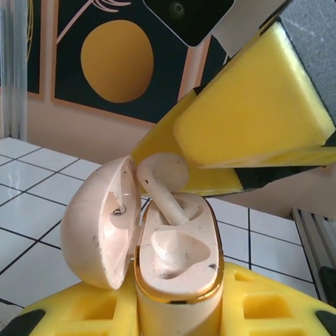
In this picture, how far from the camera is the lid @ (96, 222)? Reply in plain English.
From the viewpoint of this photo, the lid @ (96, 222) is 6.5 centimeters away.

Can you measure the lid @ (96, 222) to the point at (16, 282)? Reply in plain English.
The estimated distance from the point at (16, 282) to the lid @ (96, 222) is 33.7 centimeters.

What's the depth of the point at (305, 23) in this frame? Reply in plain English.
The camera sees the point at (305, 23) at a depth of 7.9 centimeters.

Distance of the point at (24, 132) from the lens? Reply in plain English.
The point at (24, 132) is at a depth of 77.7 centimeters.

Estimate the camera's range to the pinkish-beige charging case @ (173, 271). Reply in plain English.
Looking through the camera, the pinkish-beige charging case @ (173, 271) is about 7.3 centimeters away.

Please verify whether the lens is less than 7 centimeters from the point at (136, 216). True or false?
False

